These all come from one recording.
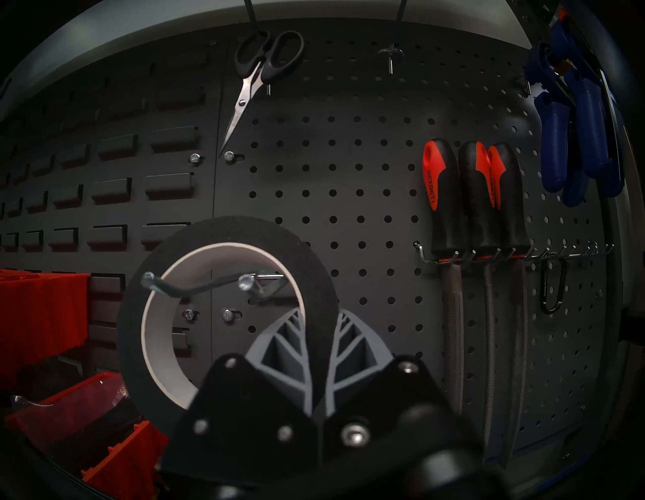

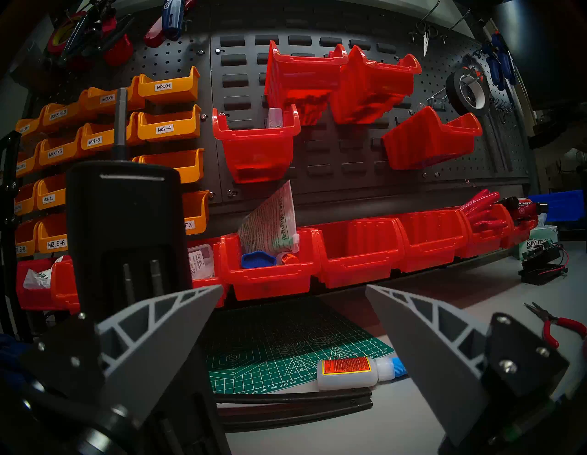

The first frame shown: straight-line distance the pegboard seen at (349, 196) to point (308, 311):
0.143 metres.
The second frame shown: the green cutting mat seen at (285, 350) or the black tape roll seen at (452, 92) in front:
The green cutting mat.
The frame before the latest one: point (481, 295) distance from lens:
0.214 metres.
